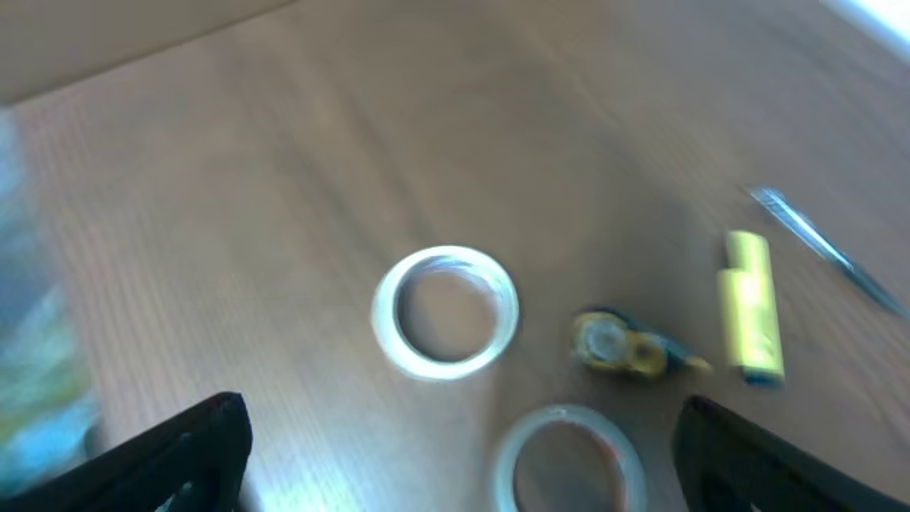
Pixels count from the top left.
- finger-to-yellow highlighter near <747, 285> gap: 0.33m.
